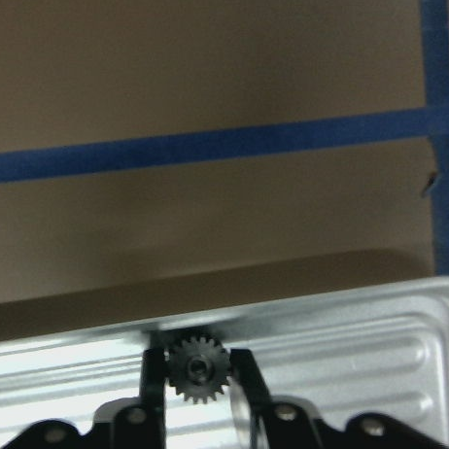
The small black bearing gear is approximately 19 mm in width.
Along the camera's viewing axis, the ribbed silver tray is 157 mm out.
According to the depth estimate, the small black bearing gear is 146 mm from the camera.
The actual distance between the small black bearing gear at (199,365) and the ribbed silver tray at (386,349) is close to 67 mm.
